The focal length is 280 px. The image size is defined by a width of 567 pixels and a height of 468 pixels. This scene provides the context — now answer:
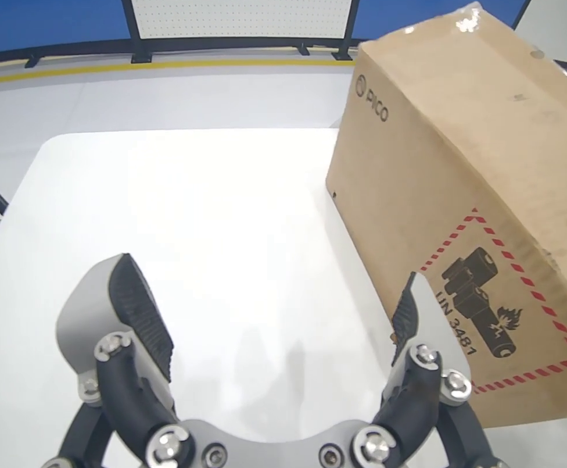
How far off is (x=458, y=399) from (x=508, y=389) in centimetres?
12.5

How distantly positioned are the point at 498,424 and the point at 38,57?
2.743m

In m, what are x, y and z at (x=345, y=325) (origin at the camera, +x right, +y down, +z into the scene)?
(0.061, 0.090, 0.266)

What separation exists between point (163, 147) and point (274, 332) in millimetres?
318

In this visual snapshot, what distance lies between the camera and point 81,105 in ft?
5.129

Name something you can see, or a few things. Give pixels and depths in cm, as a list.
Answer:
- label (499,314): 15.8 cm

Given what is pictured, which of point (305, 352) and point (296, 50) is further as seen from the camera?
point (296, 50)

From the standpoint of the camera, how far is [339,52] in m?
2.255

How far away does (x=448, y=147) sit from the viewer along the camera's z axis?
18.6 cm

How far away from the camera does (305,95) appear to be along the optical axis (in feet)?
6.035

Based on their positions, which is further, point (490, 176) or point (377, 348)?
point (377, 348)

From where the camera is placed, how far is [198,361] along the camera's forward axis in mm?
233

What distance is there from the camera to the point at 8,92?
62.73 inches

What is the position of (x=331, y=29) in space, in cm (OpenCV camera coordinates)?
(34.6, -149.3, 212.6)

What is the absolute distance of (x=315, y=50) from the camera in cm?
226.9

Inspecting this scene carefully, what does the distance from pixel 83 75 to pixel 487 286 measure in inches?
93.28

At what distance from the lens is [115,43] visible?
1862 mm

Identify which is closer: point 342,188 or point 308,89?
point 342,188
